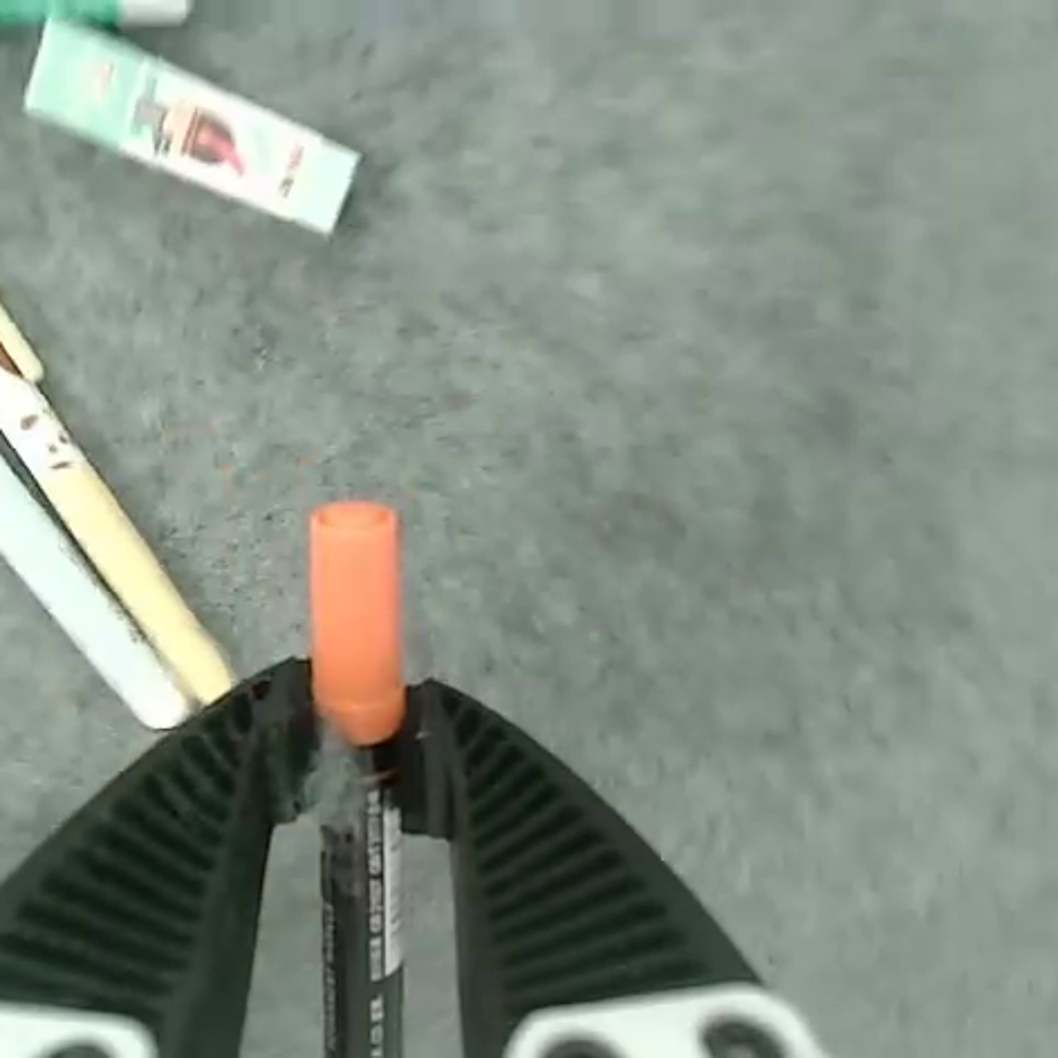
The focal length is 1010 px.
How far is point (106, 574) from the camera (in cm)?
21.6
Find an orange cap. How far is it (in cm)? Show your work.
Pixel: (357, 684)
Edge pixels: (352, 502), (360, 744)
Size in pixels = sqrt((360 - 352)^2 + (744 - 502)^2) = 242 px
Physical size: about 3.0 cm
Depth = focal length * physical size / size in pixels = 1010 * 3.0 / 242 = 12.5 cm
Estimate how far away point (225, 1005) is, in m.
0.090
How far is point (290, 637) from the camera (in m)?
0.237
